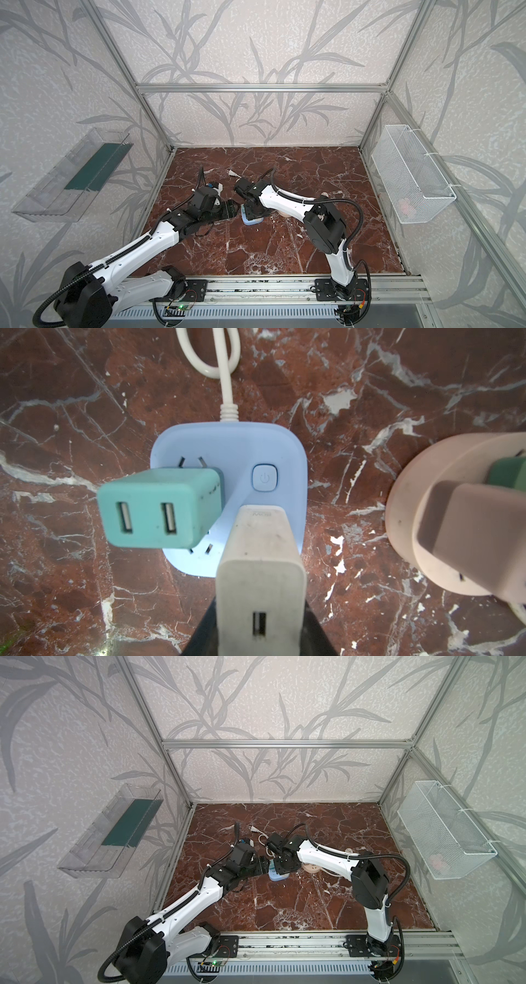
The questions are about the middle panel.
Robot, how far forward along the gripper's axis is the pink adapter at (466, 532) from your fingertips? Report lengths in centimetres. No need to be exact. The pink adapter at (466, 532) is 1 centimetre ahead.
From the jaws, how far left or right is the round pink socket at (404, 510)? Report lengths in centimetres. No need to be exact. Maybe 10 centimetres right.
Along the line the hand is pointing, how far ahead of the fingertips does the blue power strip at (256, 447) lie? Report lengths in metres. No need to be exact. About 0.05 metres, forward only.
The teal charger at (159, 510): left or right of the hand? My answer: left.
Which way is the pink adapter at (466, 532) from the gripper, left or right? The answer is right.
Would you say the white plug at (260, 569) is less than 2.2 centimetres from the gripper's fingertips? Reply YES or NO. NO
